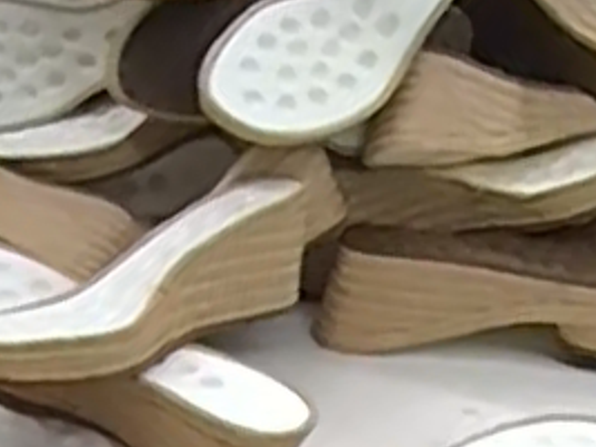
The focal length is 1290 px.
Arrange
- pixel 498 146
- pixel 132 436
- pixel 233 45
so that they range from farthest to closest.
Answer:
pixel 498 146, pixel 233 45, pixel 132 436

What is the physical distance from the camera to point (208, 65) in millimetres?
696

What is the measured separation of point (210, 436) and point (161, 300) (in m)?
0.082

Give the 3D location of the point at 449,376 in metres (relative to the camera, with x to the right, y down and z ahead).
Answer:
(0.088, 0.089, 0.749)

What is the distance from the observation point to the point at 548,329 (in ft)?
2.443

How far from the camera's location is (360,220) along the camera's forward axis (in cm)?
78.2

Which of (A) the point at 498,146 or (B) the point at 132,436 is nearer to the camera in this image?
(B) the point at 132,436

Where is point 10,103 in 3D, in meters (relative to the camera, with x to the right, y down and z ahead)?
(-0.181, -0.075, 0.813)

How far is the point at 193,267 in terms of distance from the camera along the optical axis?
2.127 ft

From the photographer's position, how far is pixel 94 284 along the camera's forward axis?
2.179 ft

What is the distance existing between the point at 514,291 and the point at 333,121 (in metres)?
0.141

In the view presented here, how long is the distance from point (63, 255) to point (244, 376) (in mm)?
181

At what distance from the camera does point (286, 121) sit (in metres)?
0.697

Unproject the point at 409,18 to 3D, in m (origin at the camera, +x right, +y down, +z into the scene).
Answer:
(0.063, -0.115, 0.732)

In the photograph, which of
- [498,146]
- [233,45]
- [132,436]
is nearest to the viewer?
[132,436]

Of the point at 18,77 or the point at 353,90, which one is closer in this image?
the point at 353,90

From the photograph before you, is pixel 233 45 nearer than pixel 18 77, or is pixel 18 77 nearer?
pixel 233 45

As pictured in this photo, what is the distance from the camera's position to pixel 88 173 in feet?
2.572

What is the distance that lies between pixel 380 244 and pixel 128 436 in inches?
8.90

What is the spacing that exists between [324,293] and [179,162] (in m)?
0.132

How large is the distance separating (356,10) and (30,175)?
0.220 metres

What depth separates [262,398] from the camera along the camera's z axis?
60.7 centimetres

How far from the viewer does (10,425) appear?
0.639 meters
